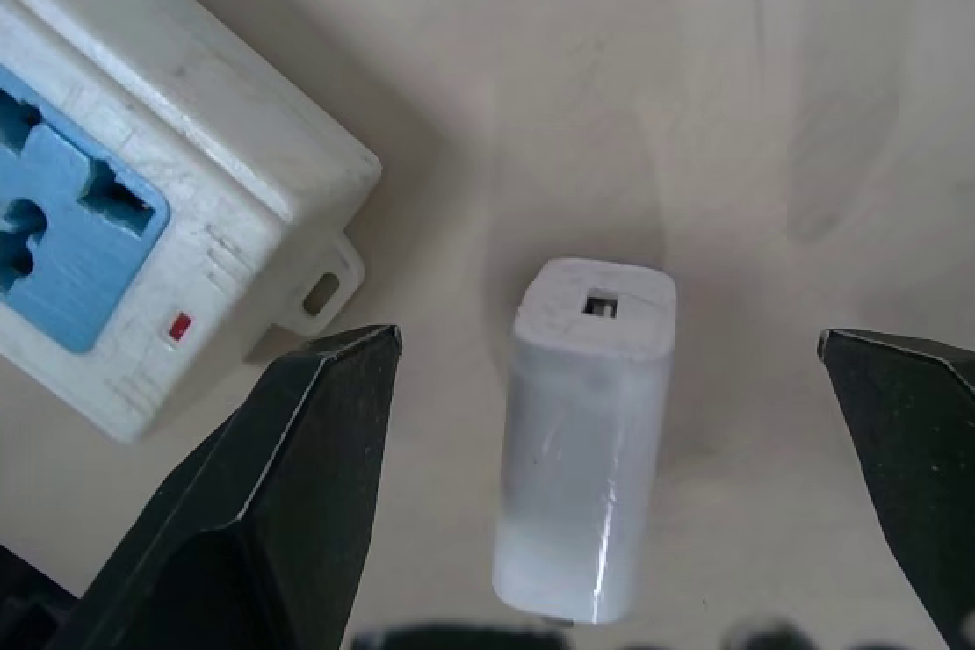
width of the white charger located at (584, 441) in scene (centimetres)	2
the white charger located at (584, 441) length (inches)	2
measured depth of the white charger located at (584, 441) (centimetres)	9
